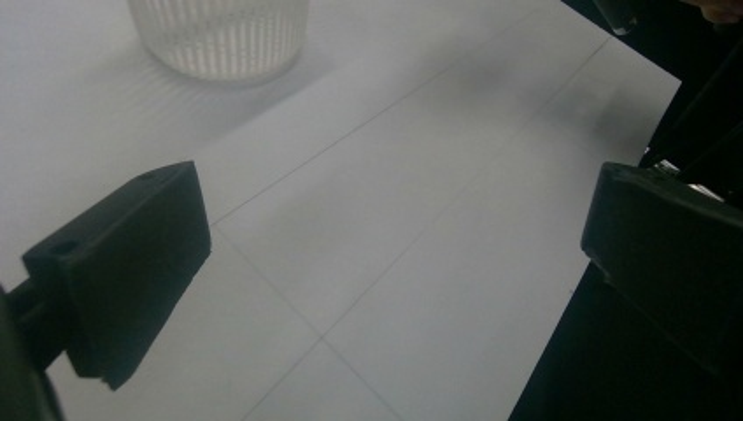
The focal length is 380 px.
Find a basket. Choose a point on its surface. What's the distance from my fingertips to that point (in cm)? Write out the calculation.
Where the fingertips would meet: pixel (388, 194), depth ≈ 10.8 cm
Basket: pixel (219, 34), depth ≈ 24.3 cm
Forward = object depth - fingertip depth = 24.3 - 10.8 = 13.5 cm
Right of the fingertips ≈ -10.2 cm
Down from the fingertips ≈ -10.9 cm
Total distance = √(forward² + right² + down²) = √(13.5² + (-10.2)² + (-10.9)²) = 20.1 cm
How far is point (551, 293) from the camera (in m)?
0.271
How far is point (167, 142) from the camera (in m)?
0.246
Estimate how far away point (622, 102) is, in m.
0.434
